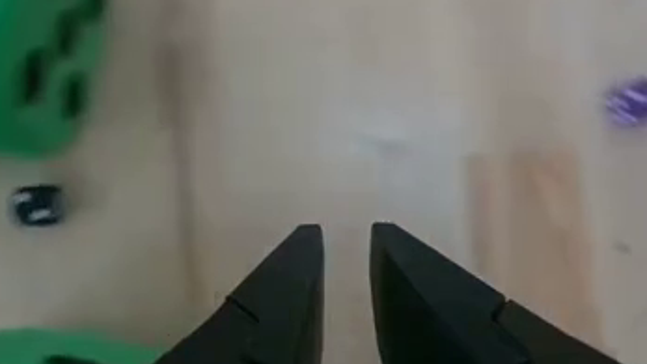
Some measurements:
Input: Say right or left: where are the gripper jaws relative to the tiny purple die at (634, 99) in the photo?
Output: Left.
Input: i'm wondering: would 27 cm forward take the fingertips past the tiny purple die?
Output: Yep.
